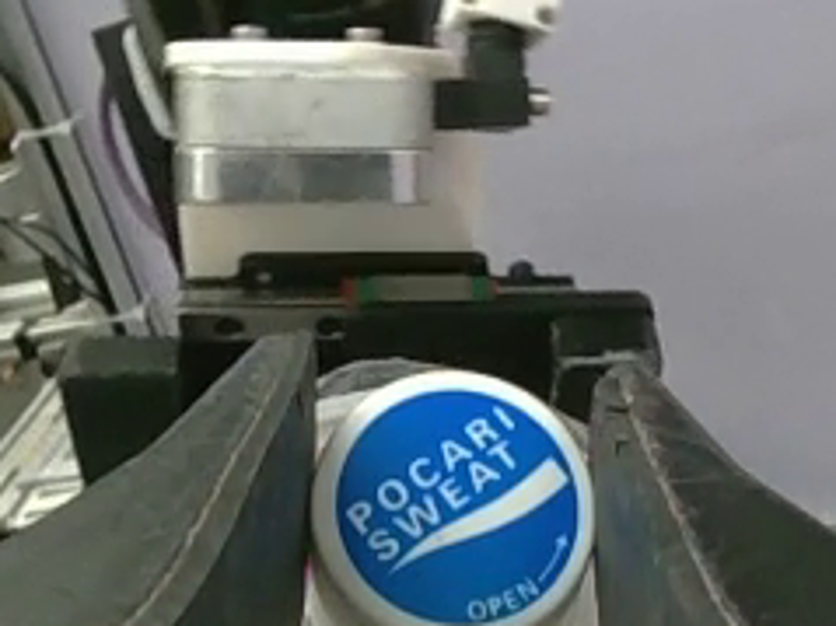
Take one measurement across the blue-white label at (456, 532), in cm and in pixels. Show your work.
Real size ≈ 2.4 cm
Endpoints: (456, 382), (456, 624)
Size in pixels = 624 − 382 = 242 px
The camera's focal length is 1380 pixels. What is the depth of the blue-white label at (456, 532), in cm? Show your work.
Depth = focal length × real size / size in pixels = 1380 × 2.4 / 242 = 13.7 cm
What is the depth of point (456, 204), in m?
0.256
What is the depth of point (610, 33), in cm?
79.6
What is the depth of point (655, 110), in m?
0.811
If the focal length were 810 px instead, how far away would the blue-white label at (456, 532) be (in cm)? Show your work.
Depth = focal length × real size / size in pixels = 810 × 2.4 / 242 = 8.0 cm
